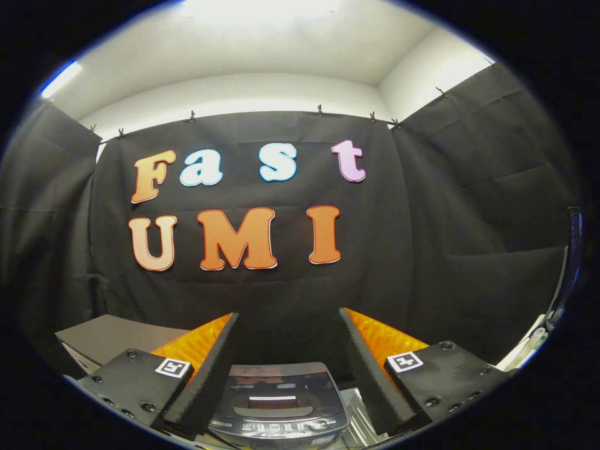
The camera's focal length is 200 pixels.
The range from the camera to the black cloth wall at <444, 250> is 83.3 cm.
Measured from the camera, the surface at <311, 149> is 105.6 cm away.
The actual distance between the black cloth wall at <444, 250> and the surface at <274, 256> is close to 87.1 cm.
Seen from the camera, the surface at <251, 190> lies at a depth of 95.8 cm.
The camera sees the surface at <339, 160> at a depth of 107.0 cm.
